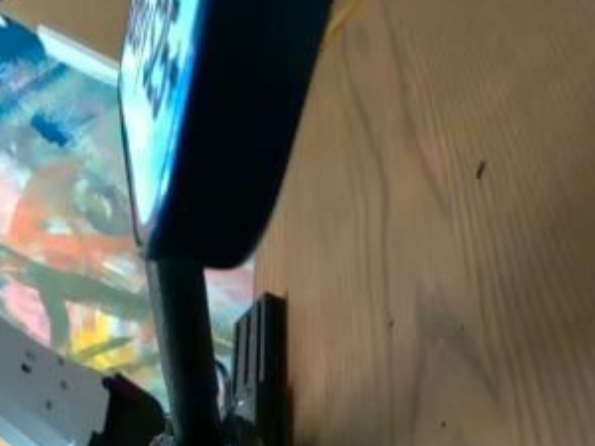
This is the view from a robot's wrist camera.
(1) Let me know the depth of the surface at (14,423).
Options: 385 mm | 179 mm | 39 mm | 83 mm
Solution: 385 mm
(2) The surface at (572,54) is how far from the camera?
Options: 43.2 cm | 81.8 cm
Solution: 43.2 cm
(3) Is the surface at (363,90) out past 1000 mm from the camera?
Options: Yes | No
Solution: No
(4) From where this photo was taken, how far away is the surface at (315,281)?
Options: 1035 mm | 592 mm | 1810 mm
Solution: 592 mm
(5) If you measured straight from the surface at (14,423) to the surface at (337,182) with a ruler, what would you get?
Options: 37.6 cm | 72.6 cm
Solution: 37.6 cm
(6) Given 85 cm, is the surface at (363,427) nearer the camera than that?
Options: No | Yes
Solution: Yes
